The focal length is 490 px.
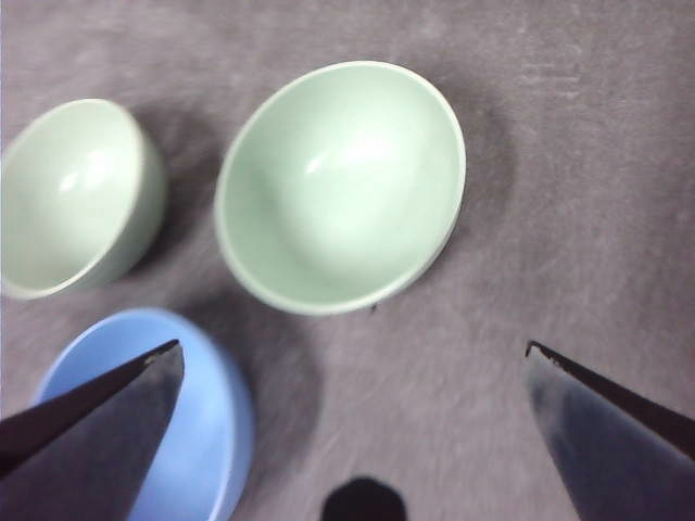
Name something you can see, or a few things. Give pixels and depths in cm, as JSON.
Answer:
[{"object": "blue ridged bowl", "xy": [200, 435], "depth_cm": 29.6}]

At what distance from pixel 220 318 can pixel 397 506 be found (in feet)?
0.51

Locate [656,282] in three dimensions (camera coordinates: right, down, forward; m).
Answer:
(0.144, 0.012, 0.237)

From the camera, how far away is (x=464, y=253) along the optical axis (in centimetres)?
27.4

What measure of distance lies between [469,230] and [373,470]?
140mm

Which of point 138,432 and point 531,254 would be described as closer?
point 138,432

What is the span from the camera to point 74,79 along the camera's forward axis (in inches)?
17.09

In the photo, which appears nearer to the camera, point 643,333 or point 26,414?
point 26,414

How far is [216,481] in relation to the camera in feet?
0.93

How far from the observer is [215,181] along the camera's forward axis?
350mm

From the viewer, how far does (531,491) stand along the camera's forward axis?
23.2 cm

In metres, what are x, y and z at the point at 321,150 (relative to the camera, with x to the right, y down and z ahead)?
(-0.022, -0.069, 0.312)

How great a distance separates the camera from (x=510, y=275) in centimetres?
26.1

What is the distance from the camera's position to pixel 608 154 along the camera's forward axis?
0.26 metres

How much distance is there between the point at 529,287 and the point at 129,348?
232mm

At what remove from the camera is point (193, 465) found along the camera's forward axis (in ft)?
0.96

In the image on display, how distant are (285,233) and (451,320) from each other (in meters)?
0.12

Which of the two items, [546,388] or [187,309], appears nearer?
[546,388]
